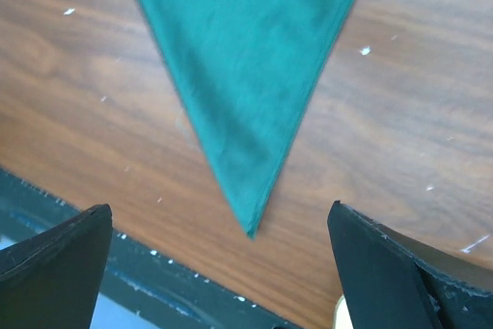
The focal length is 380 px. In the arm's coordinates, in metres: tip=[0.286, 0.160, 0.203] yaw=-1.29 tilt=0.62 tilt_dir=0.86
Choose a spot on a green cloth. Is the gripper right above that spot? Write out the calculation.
Green cloth: at (246, 4)
Spot straight below the gripper: (304, 108)
Offset right in the image ≈ -0.052 m
Offset up in the image ≈ 0.080 m
Image right, in the arm's axes = (cos(yaw), sin(yaw)) = (cos(-1.29), sin(-1.29)) = (0.277, -0.961)
Image up, in the arm's axes = (-sin(yaw), cos(yaw)) = (0.961, 0.277)
Move = offset right * image right + offset up * image up = -0.052 * (0.277, -0.961) + 0.080 * (0.961, 0.277) = (0.062, 0.072) m
Target = tip + move = (0.286, 0.160) + (0.062, 0.072) = (0.348, 0.232) m
Distance to move = sqrt(0.062^2 + 0.072^2) = 0.095 m
Lined up (within 0.02 m)? 0.095 >= 0.02, so no
